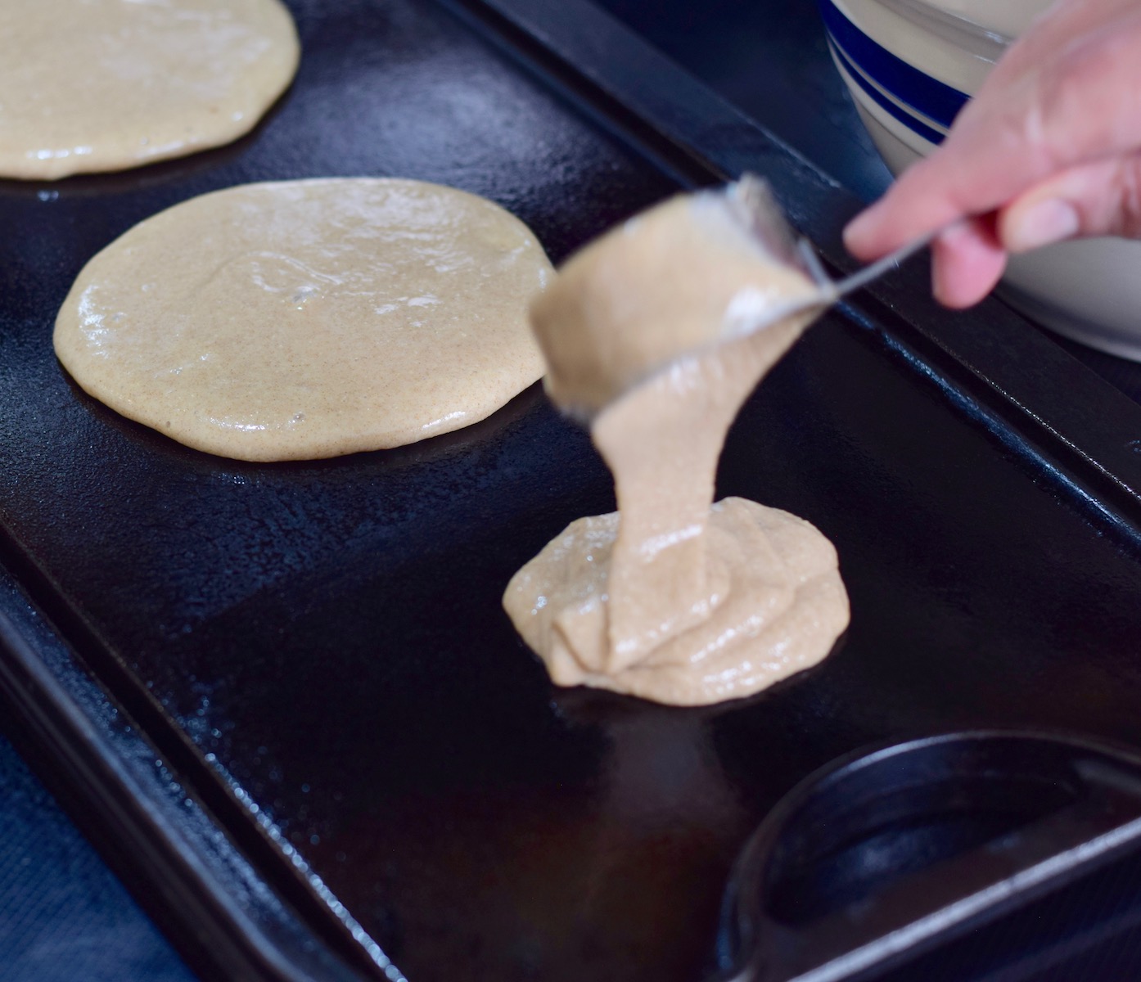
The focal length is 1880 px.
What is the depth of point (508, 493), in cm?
43.1
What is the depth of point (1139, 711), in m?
0.394
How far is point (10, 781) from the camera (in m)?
0.406
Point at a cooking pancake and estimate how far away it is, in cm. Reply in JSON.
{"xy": [308, 318], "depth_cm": 46.0}
